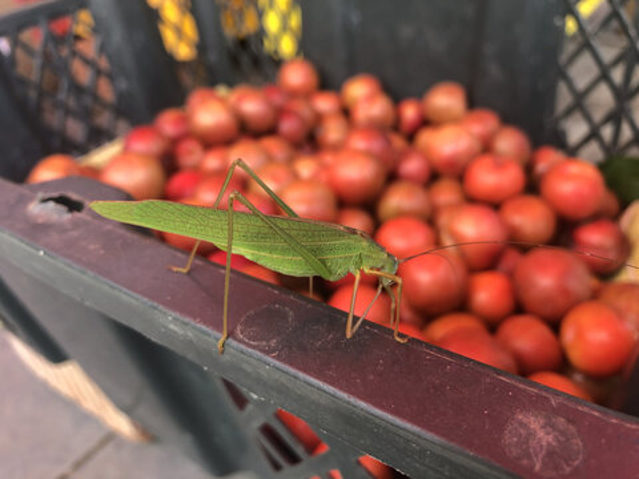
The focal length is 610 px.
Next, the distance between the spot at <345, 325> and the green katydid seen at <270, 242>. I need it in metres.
0.025 metres
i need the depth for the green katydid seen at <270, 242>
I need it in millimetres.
118 millimetres
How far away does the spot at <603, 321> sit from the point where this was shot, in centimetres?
14.1 centimetres
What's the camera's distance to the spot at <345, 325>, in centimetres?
10.3 centimetres
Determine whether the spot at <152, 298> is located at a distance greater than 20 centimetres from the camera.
no
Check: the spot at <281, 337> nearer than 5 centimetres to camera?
no
